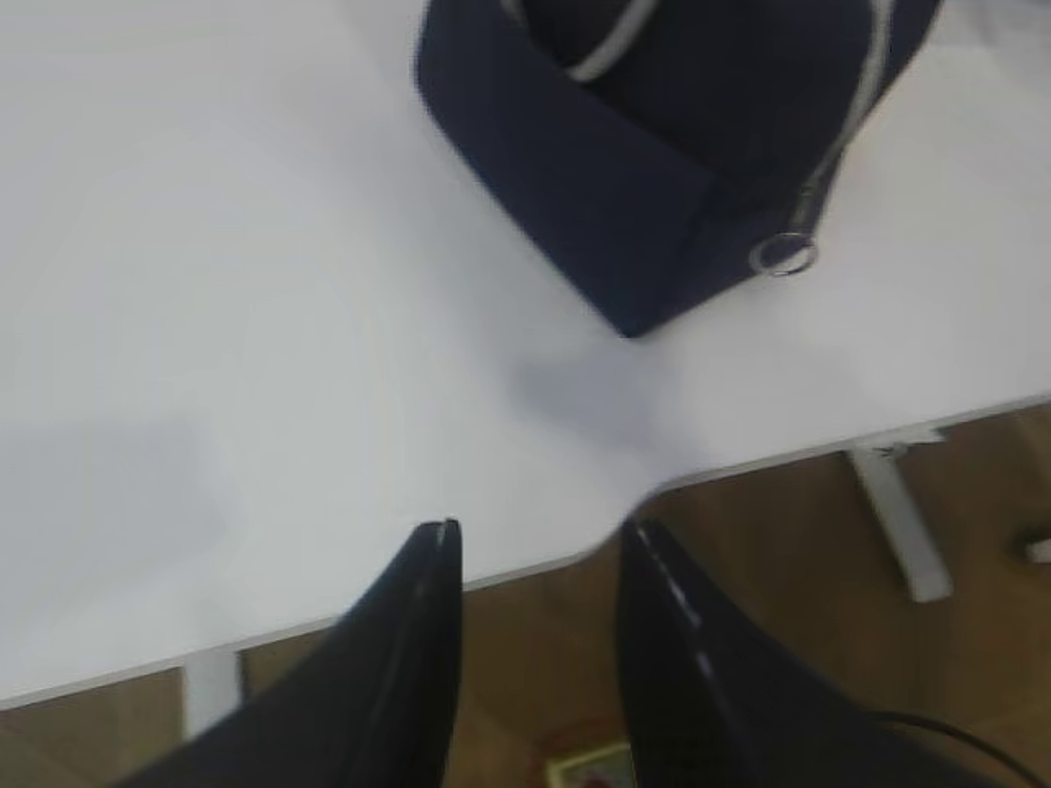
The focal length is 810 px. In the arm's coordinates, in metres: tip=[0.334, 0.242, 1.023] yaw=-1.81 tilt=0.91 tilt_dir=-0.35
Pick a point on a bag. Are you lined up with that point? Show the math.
Bag: pixel (657, 164)
Spot straight below the gripper: (441, 752)
Offset right in the picture ≈ 0.069 m
Offset up in the picture ≈ 0.214 m
Picture right, in the arm's axes = (cos(yaw), sin(yaw)) = (cos(-1.81), sin(-1.81)) = (-0.237, -0.972)
Picture up, in the arm's axes = (-sin(yaw), cos(yaw)) = (0.972, -0.237)
Move = offset right × picture right + offset up × picture up = 0.069 × (-0.237, -0.972) + 0.214 × (0.972, -0.237) = (0.192, -0.118) m
New position = tip + move = (0.334, 0.242) + (0.192, -0.118) = (0.526, 0.124) m
Distance to move = √(0.192² + (-0.118)²) = 0.225 m
Lined up (within 0.02 m)? 0.225 ≥ 0.02, so no
